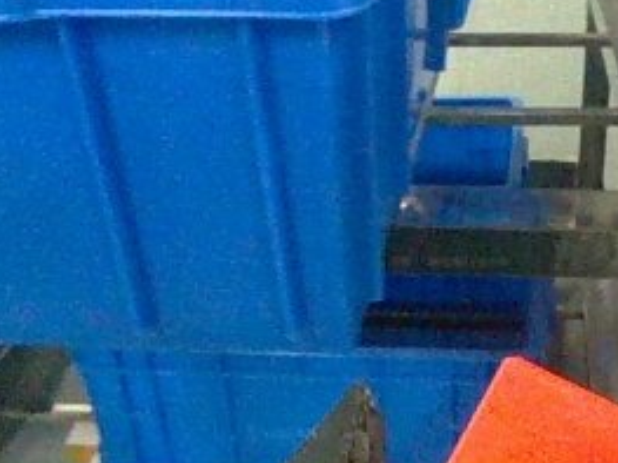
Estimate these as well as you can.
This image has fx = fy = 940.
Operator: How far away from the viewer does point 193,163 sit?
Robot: 36.4 centimetres
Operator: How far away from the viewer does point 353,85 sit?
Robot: 35.9 centimetres
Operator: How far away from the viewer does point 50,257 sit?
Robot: 40.4 centimetres
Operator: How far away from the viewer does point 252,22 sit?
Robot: 32.6 centimetres
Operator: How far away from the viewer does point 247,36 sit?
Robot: 32.7 centimetres
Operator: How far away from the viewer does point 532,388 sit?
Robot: 7.8 centimetres
